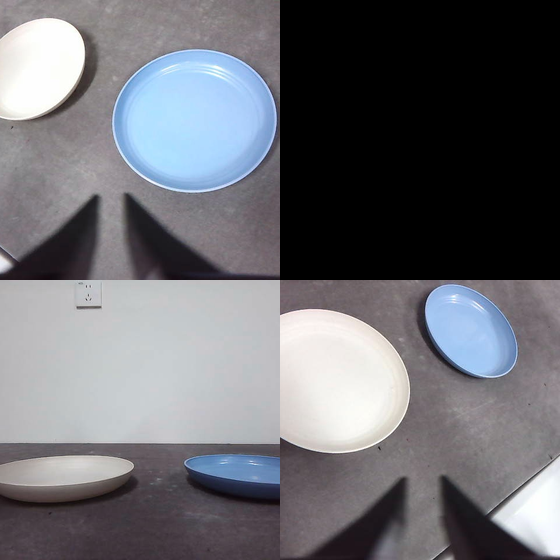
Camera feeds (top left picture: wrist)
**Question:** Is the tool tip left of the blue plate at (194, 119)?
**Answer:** Yes

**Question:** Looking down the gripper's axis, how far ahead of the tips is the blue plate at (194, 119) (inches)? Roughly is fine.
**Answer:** 9 in

